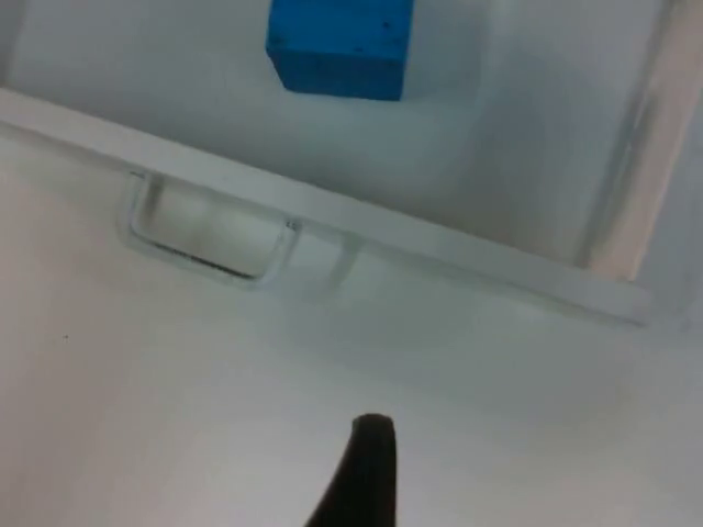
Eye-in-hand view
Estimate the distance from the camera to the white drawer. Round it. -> 30 cm
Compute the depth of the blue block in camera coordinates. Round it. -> 25 cm
